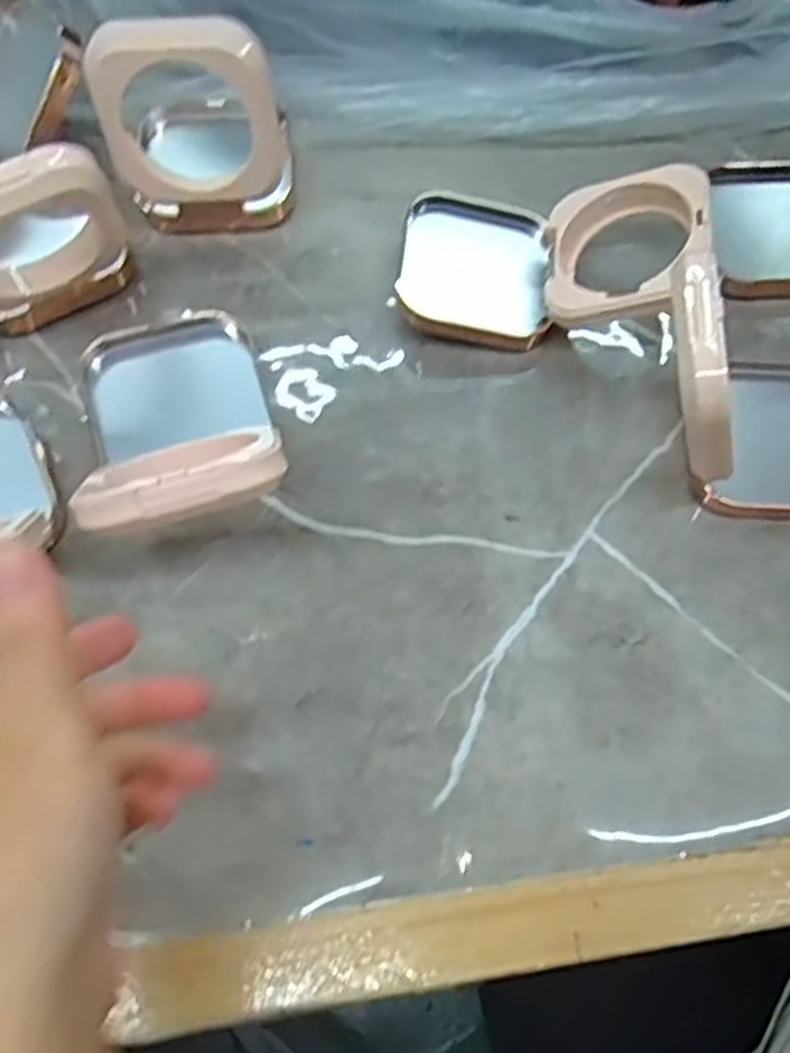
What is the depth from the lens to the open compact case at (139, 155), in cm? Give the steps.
Edges: (187, 17), (187, 233)
Physical size across the view ≈ 10.4 cm
Size in pixels = 233 - 17 = 216 px
Focal length ≈ 860 px
Depth = focal length × physical size / size in pixels = 860 × 10.4 / 216 = 41.4 cm
